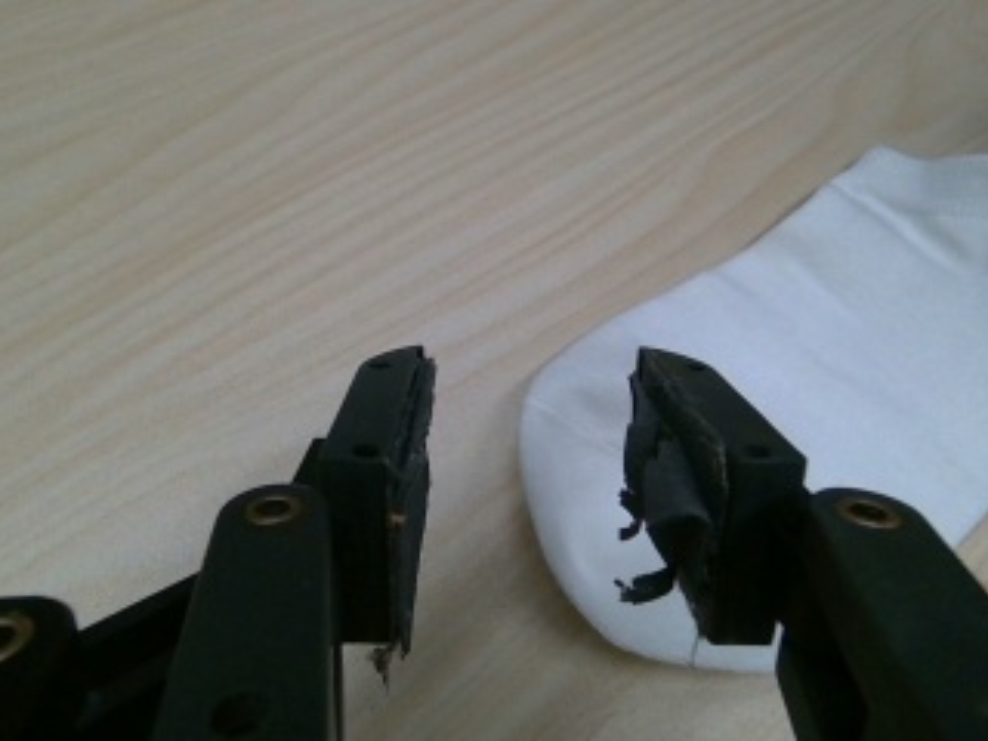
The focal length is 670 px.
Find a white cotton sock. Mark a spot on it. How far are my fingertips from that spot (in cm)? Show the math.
Where the fingertips would meet: at (536, 409), depth ≈ 11.2 cm
White cotton sock: at (915, 322), depth ≈ 17.1 cm
Forward = object depth - fingertip depth = 17.1 - 11.2 = 5.9 cm
Right of the fingertips ≈ 10.3 cm
Down from the fingertips ≈ -1.9 cm
Straight-line distance = √(forward² + right² + down²) = √(5.9² + 10.3² + (-1.9)²) = 12.0 cm
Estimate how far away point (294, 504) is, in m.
0.072
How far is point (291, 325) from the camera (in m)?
0.156
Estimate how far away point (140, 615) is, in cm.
6.7
